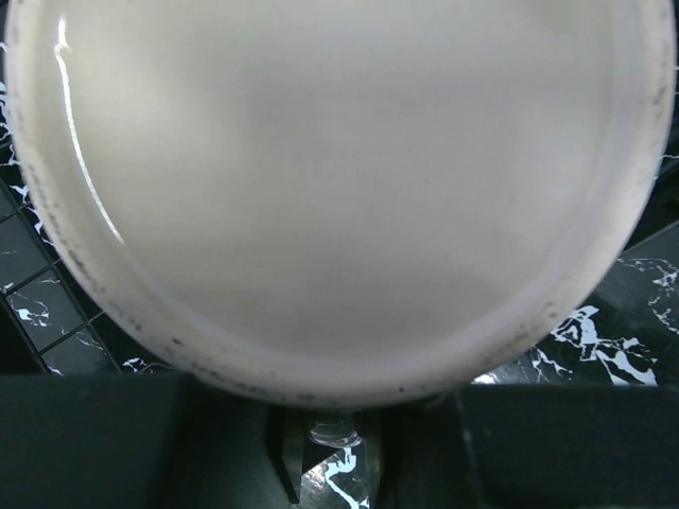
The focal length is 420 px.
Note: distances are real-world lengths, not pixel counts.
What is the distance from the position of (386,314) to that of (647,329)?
21.5cm

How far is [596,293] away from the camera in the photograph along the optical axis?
0.214 metres

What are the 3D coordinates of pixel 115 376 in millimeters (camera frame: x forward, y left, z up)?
(35, 19, -10)

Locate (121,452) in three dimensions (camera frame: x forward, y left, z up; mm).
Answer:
(31, 16, -14)

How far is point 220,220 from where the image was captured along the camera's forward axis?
0.062m

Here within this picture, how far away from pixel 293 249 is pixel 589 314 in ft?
0.678

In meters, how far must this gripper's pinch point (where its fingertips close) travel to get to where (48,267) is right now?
0.188

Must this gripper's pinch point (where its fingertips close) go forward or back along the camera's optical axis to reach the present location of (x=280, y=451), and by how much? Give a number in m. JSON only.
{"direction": "back", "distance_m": 0.079}

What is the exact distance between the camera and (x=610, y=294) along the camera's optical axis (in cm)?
21.4

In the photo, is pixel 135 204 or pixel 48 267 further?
pixel 48 267

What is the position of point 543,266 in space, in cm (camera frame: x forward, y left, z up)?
(6.1, -3.0, -0.1)

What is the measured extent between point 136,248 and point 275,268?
0.022m

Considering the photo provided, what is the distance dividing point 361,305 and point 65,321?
0.776 ft

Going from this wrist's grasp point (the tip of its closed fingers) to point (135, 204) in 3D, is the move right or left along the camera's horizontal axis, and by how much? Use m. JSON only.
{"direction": "left", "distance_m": 0.030}

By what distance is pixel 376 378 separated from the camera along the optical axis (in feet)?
0.198

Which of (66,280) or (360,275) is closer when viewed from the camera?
(360,275)

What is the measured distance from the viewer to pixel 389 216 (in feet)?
0.199

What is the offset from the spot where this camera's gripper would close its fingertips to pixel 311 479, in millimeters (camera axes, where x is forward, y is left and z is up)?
(69, 14, -98)

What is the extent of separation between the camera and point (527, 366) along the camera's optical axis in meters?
0.214

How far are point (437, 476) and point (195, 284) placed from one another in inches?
1.68

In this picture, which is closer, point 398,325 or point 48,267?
point 398,325

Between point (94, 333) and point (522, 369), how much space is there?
23.4 cm

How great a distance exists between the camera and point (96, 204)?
63 millimetres

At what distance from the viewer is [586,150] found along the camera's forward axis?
6.1 cm

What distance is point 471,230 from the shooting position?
6.1 cm
